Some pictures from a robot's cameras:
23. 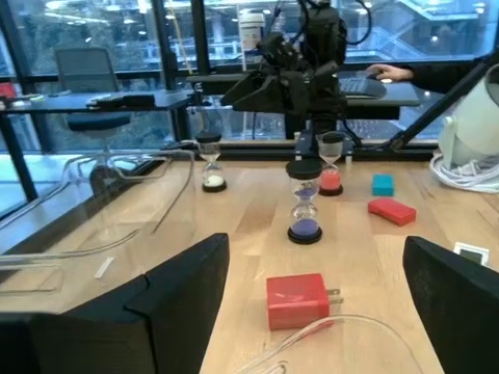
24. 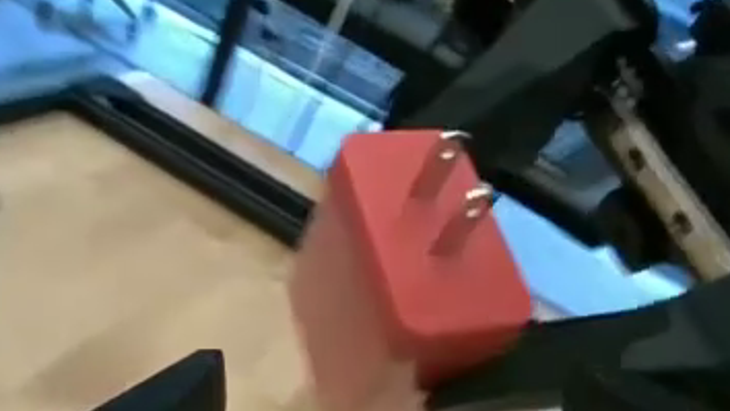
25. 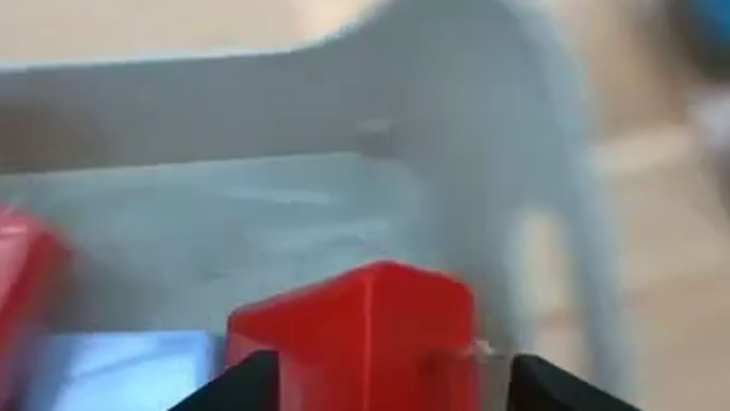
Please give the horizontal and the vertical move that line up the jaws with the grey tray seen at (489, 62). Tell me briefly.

0.9in to the right and 1.9in up in the tool frame.

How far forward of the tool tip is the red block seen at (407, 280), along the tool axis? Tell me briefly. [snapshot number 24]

0.6in along the approach axis.

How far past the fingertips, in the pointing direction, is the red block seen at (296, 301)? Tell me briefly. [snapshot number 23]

Roughly 6.0in.

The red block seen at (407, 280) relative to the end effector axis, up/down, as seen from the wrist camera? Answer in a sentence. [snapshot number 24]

Go 0.5in up.

